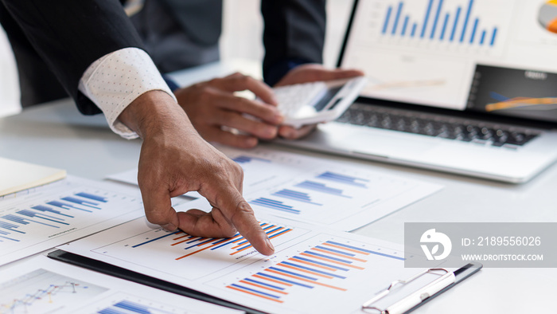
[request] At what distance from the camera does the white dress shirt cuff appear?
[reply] The depth is 37.4 inches.
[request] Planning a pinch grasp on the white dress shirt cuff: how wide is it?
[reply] About 3.4 inches across.
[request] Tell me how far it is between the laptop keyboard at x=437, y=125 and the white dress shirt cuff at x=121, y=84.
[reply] Around 16.1 inches.
